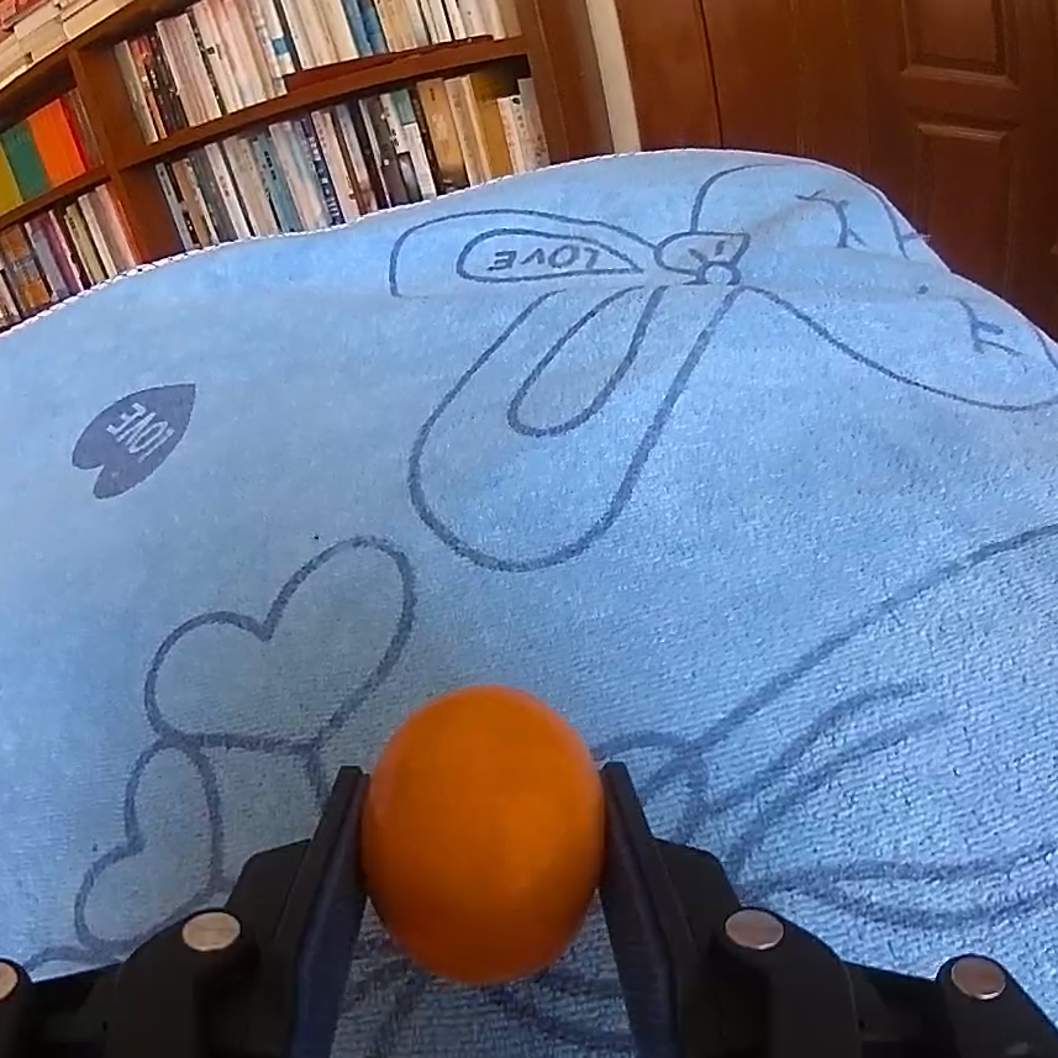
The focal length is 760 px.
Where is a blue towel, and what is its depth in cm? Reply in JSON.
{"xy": [677, 443], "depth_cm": 20.6}
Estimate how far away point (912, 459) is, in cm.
18.5
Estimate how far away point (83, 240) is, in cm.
133.2
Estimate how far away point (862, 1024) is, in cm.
6.4
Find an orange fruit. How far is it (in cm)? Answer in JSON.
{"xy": [485, 805], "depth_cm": 9.6}
